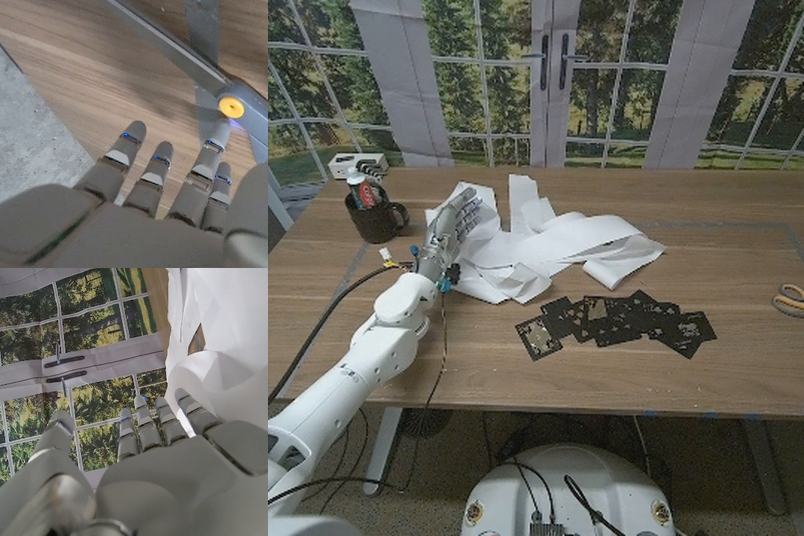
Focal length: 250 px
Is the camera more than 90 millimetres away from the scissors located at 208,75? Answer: yep
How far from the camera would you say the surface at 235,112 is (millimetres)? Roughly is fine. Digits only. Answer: 145
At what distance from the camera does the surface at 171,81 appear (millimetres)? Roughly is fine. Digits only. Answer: 183
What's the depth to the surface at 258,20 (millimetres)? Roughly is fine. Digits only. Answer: 110
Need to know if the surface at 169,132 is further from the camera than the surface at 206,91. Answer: yep
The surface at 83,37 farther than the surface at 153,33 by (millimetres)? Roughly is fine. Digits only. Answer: 56
